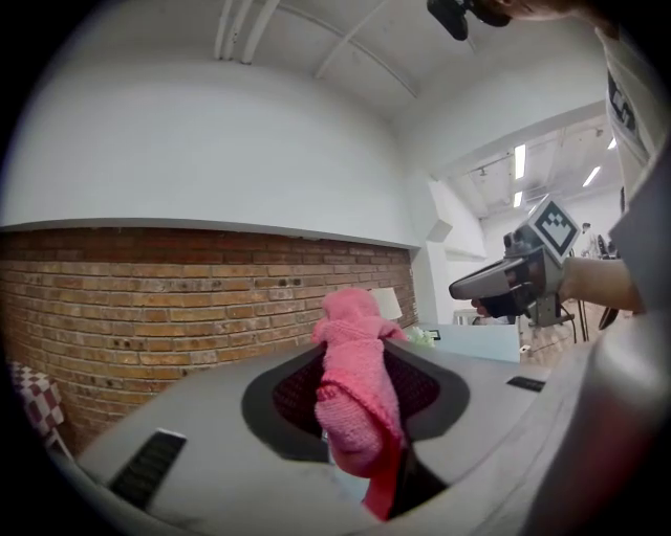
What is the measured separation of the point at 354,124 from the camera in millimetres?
1087

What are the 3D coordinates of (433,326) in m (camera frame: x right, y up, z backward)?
(0.695, -0.471, -1.064)

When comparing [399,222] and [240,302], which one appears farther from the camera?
[399,222]

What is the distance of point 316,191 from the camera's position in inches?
28.90

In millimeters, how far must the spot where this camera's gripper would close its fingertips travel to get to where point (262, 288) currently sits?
644

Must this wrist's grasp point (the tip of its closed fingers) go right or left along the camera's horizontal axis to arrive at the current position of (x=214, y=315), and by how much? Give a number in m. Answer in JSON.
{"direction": "left", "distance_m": 0.510}

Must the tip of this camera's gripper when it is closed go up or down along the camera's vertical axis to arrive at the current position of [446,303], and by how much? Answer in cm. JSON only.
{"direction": "down", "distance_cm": 29.9}

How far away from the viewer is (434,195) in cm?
120.1

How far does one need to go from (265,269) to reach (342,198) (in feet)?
1.78

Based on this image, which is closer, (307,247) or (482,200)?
(307,247)

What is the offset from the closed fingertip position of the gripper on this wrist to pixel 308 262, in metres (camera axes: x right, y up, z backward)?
(-0.179, 0.065, -0.688)

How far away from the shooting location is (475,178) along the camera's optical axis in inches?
101.63

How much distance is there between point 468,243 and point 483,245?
10.156 feet

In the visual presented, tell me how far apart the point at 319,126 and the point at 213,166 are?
0.74 metres

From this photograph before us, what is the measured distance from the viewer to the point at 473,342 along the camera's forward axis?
632 millimetres

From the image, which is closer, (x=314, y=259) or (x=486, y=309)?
(x=486, y=309)

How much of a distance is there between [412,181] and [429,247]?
0.64 meters

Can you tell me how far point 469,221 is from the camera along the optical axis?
10.559ft

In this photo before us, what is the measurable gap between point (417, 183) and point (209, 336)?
1755mm

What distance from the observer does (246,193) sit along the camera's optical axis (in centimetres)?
53.6

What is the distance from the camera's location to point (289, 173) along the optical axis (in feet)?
2.17

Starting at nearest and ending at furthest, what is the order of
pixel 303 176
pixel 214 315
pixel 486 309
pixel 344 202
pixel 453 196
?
pixel 486 309
pixel 214 315
pixel 303 176
pixel 344 202
pixel 453 196

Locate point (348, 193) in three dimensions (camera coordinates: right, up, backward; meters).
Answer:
(0.037, 0.414, -0.866)

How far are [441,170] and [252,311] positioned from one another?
69.87 inches

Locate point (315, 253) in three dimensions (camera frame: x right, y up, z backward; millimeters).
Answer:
(-144, 57, -828)

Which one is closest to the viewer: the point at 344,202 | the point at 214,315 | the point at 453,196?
the point at 214,315

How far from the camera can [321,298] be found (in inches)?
31.64
